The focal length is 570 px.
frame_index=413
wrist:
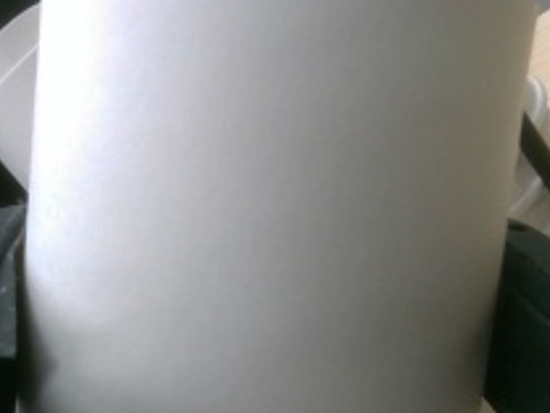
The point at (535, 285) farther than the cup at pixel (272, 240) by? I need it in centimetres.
Roughly 2.1 cm.
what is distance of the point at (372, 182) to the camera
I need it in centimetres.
Close to 6.3 cm.
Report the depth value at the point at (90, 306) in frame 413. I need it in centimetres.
Estimated at 6.6 cm.
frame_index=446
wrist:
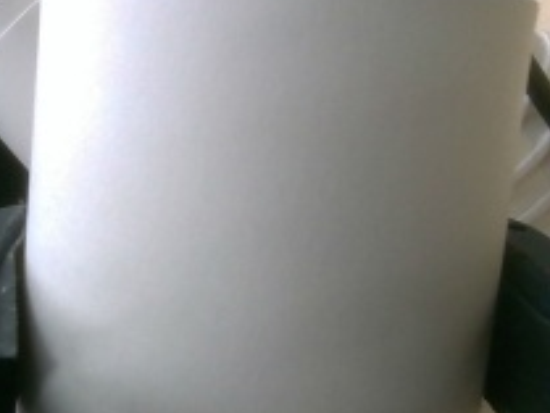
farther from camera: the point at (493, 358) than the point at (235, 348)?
Yes.
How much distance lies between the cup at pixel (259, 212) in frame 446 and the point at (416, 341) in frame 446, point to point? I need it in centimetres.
It's about 2.6 cm.
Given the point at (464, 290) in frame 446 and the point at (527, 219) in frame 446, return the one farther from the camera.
My answer is the point at (527, 219) in frame 446.
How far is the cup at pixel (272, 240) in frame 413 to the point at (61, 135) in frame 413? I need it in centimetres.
Estimated: 2.8 cm.
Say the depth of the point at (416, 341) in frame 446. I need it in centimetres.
About 7.1 cm from the camera.
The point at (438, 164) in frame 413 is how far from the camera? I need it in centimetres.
The camera is 6.6 cm from the point at (438, 164) in frame 413.
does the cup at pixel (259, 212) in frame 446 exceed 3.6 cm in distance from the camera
Yes.
